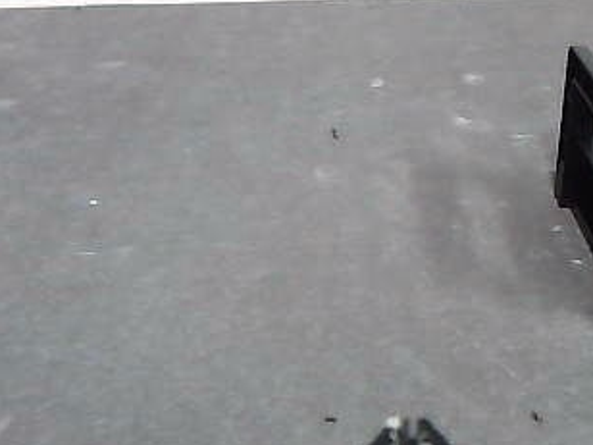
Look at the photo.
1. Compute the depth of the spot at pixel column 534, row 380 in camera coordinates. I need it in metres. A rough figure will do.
0.31m.
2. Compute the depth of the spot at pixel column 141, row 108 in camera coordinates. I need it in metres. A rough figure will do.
0.57m.
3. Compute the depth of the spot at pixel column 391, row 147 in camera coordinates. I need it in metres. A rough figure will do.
0.50m.
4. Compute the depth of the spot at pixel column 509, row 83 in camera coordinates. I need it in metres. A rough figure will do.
0.57m.
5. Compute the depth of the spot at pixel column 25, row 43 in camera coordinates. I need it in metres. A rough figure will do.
0.69m.
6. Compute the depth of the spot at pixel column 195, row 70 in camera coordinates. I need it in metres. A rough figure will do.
0.62m.
